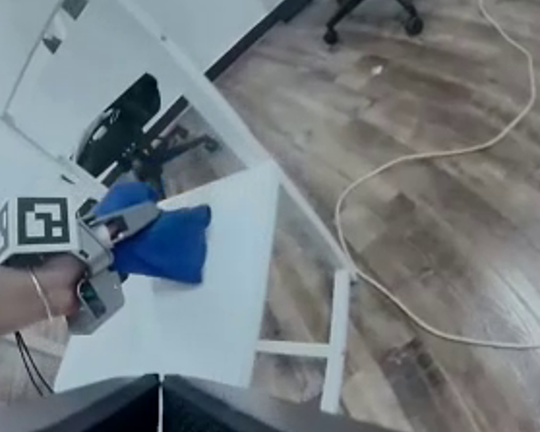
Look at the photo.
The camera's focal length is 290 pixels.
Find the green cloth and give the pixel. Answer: This image doesn't seem to have a green cloth in it.
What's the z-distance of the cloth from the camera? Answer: 13.5 in.
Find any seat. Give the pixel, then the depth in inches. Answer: (227,293), 12.5 in
